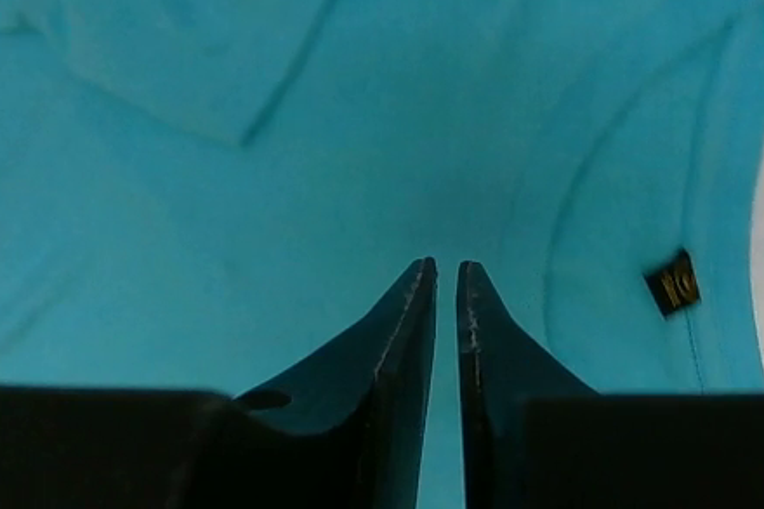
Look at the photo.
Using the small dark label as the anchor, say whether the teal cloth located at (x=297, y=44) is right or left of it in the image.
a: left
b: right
a

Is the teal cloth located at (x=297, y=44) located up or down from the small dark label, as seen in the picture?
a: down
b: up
b

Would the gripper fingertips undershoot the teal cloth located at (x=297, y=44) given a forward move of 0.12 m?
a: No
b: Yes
a

